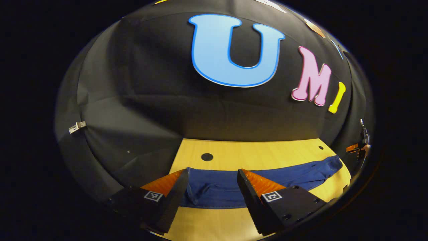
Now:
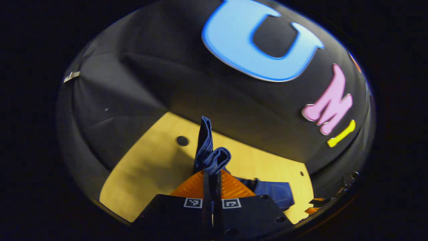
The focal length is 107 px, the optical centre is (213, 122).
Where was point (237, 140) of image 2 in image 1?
[252, 141]
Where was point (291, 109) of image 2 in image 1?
[282, 98]
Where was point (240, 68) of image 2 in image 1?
[231, 84]
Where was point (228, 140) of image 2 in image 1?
[244, 144]
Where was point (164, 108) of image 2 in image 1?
[179, 136]
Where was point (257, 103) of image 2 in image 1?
[255, 106]
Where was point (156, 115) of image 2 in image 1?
[175, 144]
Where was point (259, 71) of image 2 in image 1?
[246, 81]
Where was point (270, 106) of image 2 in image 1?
[266, 104]
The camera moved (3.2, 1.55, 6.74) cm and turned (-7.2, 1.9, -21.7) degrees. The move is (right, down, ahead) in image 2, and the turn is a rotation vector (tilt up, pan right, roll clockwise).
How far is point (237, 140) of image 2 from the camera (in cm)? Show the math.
Match in image 1: (252, 141)
Lens distortion: small
Without the rotation = (252, 141) rotated by (7.2, -1.9, 21.7) degrees = (240, 139)
Parallax in x = 240 − 237 = 3 px, too small to triangulate
Depth by eye ≈ 51.9 cm
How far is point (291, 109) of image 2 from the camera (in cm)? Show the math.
Match in image 1: (282, 98)
Lens distortion: too large to triangulate
Depth by eye ≈ 31.5 cm
